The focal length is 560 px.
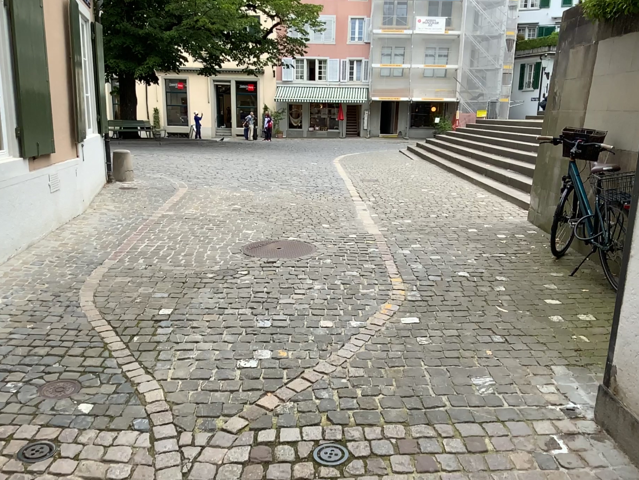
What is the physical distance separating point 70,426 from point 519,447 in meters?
1.92

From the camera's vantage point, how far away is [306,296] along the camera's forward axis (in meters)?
4.14

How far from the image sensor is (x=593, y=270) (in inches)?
186

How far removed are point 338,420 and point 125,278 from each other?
8.33 ft

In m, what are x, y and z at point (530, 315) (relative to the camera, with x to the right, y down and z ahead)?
(1.41, 0.50, 3.75)

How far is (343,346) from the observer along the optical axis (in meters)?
3.31

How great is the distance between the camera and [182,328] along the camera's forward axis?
3.53 metres

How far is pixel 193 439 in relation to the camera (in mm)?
2401

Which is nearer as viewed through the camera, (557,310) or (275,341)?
(275,341)

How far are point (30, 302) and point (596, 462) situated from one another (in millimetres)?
3521

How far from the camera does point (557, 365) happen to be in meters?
3.01

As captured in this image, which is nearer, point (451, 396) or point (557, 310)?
point (451, 396)

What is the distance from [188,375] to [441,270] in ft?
8.45

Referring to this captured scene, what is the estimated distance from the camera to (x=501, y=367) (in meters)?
2.99

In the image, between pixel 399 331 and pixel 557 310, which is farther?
pixel 557 310

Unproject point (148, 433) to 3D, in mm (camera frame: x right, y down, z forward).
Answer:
(-740, 840, 2422)

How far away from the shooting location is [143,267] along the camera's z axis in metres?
4.66

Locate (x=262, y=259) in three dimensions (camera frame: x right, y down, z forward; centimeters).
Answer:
(-51, 18, 498)

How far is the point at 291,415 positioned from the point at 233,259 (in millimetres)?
2526

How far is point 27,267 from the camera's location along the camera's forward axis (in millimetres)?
4593

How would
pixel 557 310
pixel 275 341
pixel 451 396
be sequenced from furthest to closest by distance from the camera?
pixel 557 310, pixel 275 341, pixel 451 396

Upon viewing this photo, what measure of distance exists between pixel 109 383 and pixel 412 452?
1.54 m

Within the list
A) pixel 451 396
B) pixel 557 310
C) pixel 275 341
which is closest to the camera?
pixel 451 396
